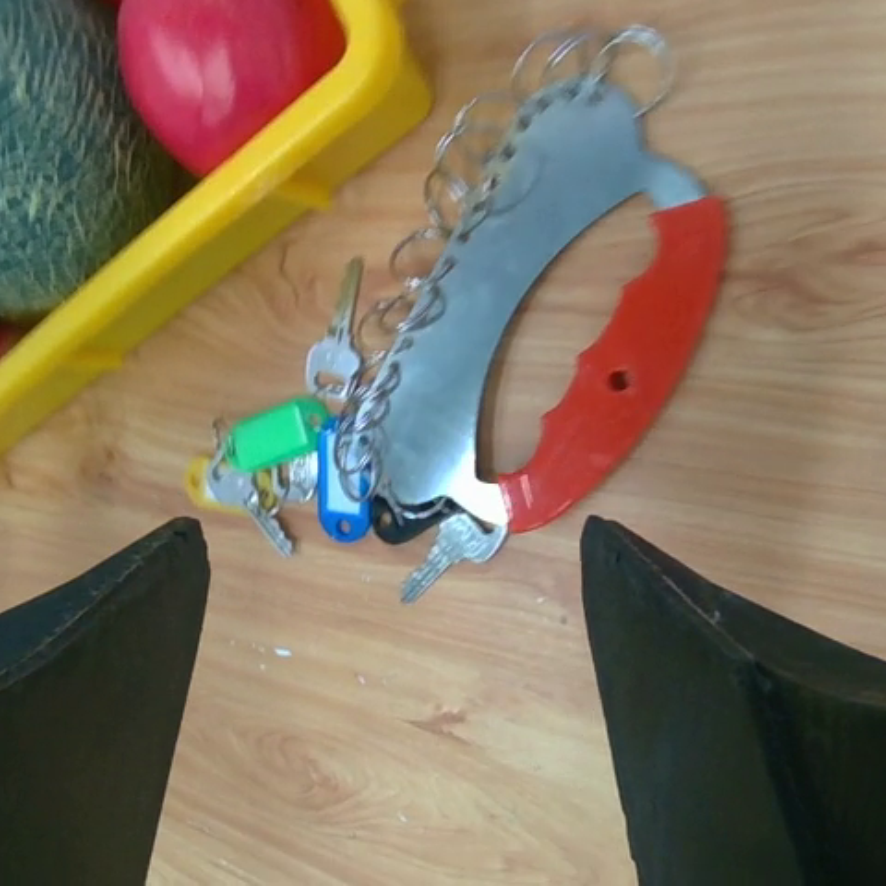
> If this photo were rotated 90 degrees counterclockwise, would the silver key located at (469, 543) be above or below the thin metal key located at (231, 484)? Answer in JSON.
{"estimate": "above"}
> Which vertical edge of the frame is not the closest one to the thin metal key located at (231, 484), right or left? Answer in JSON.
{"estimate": "right"}
